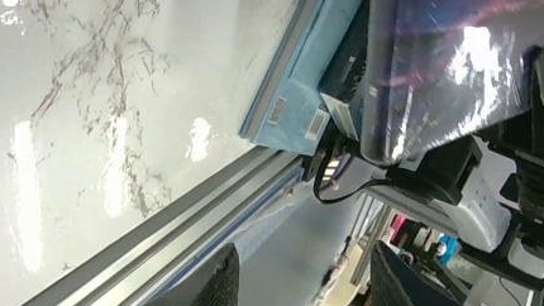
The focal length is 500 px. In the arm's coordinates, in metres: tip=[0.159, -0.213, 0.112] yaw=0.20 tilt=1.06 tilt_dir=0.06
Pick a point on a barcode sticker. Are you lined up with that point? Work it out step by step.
Barcode sticker: at (320, 115)
Where the gripper would land if it went straight down: (42, 108)
Error right in the picture ≈ 0.200 m
Error up in the picture ≈ -0.206 m
Picture right, in the arm's axes = (cos(yaw), sin(yaw)) = (cos(0.20), sin(0.20)) = (0.980, 0.199)
Picture up, in the arm's axes = (-sin(yaw), cos(yaw)) = (-0.199, 0.980)
Move = error right × picture right + error up × picture up = 0.200 × (0.980, 0.199) + (-0.206) × (-0.199, 0.980) = (0.237, -0.162) m
Goal = tip + move = (0.159, -0.213) + (0.237, -0.162) = (0.396, -0.375) m
Length of the move = √(0.237² + (-0.162)²) = 0.287 m
Lined up (within 0.02 m)? 0.287 ≥ 0.02, so no
